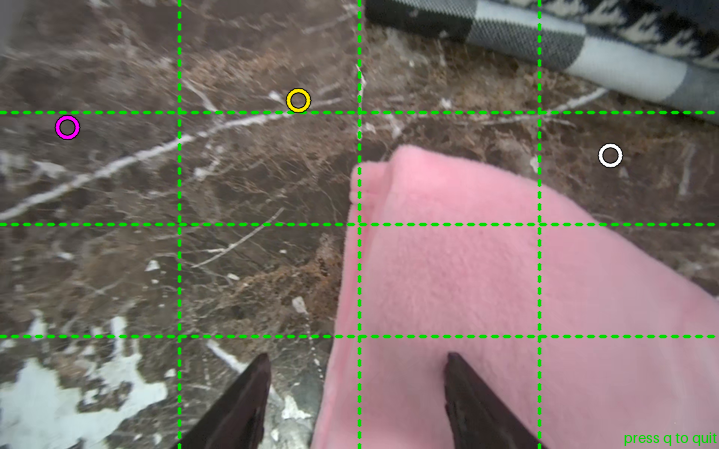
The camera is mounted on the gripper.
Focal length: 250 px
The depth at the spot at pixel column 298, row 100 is 0.18 m.
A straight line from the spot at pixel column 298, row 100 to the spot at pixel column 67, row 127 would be 0.16 m long.
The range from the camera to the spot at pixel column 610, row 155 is 0.19 m.
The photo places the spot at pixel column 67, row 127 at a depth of 0.17 m.
